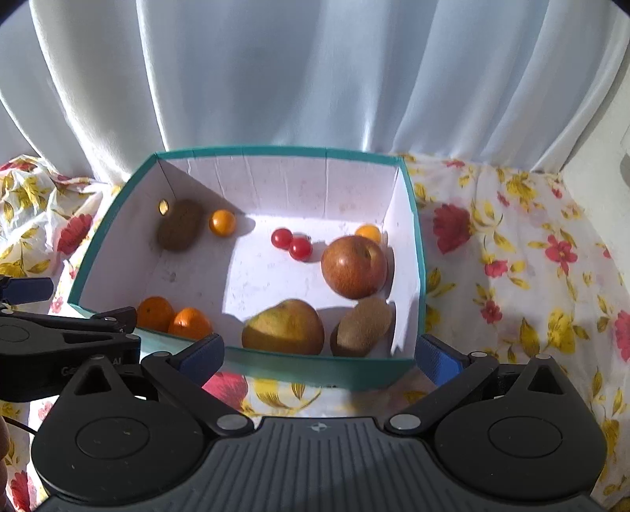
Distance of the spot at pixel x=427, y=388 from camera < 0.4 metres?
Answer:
Yes.
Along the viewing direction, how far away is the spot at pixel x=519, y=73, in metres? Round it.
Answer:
0.28 metres.
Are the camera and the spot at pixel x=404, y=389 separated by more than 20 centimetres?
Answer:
Yes.
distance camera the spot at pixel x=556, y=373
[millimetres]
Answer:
63 millimetres.
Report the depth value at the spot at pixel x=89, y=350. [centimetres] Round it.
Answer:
9 centimetres.
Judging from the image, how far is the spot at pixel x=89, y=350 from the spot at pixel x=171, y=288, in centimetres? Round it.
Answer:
24 centimetres.
